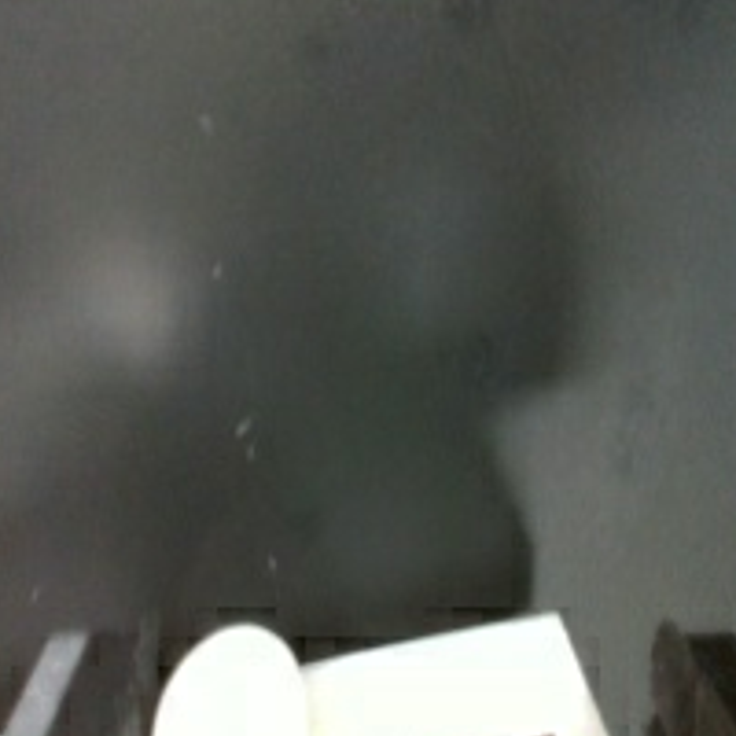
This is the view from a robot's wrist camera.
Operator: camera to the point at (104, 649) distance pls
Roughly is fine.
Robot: 3 inches.
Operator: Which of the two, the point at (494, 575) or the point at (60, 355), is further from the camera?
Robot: The point at (494, 575).
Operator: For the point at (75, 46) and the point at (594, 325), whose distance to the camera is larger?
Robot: The point at (594, 325).
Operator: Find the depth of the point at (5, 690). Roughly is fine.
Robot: 4 inches.
